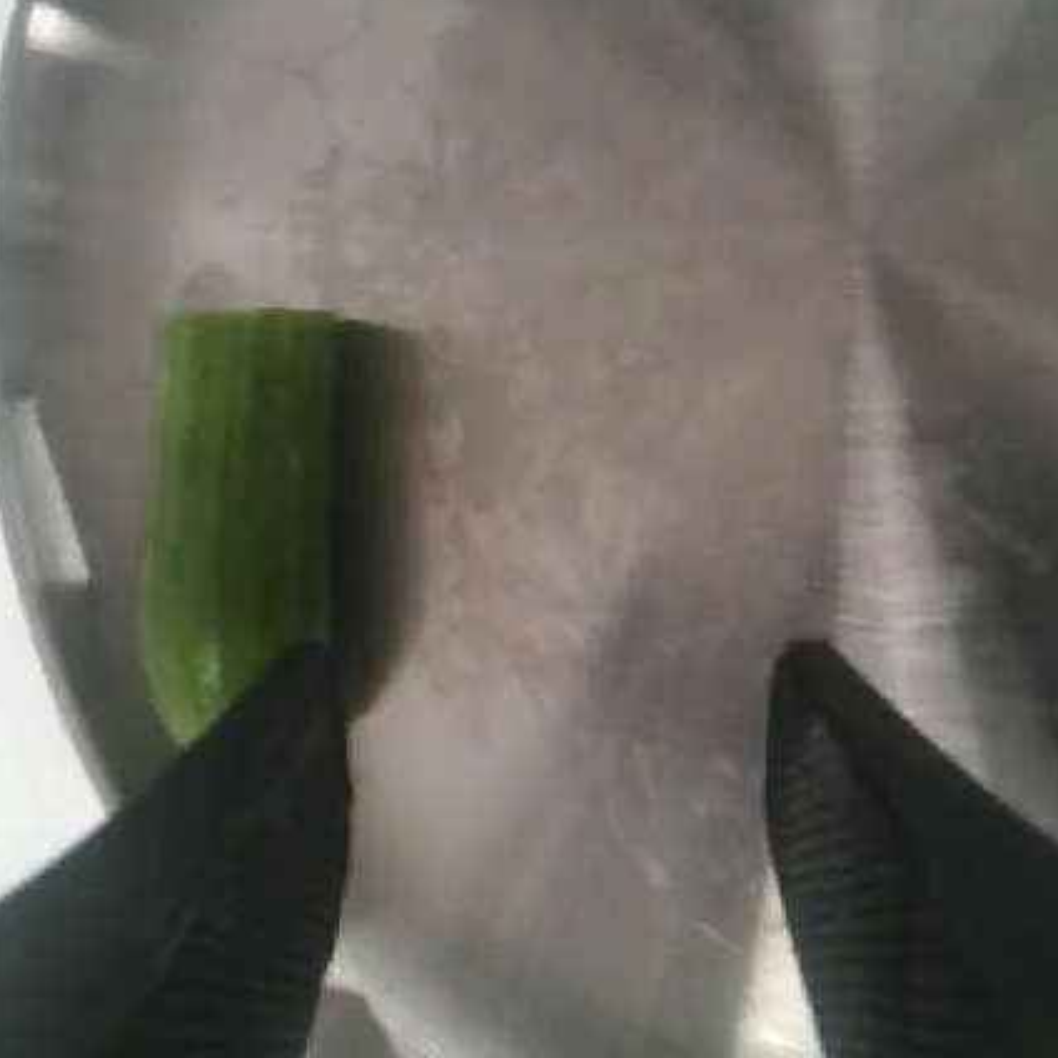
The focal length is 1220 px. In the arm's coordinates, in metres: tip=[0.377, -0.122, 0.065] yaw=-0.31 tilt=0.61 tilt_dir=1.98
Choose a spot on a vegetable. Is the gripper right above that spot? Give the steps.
Vegetable: at (240, 515)
Where the gripper would land: (707, 669)
Offset right in the picture ≈ -0.055 m
Offset up in the picture ≈ 0.020 m
Picture right, in the arm's axes = (cos(yaw), sin(yaw)) = (cos(-0.31), sin(-0.31)) = (0.952, -0.305)
Picture up, in the arm's axes = (-sin(yaw), cos(yaw)) = (0.305, 0.952)
Move = offset right * picture right + offset up * picture up = -0.055 * (0.952, -0.305) + 0.020 * (0.305, 0.952) = (-0.046, 0.036) m
Target = tip + move = (0.377, -0.122) + (-0.046, 0.036) = (0.331, -0.086) m
Length of the move = sqrt((-0.046)^2 + 0.036^2) = 0.058 m
Lined up (within 0.02 m)? 0.058 >= 0.02, so no
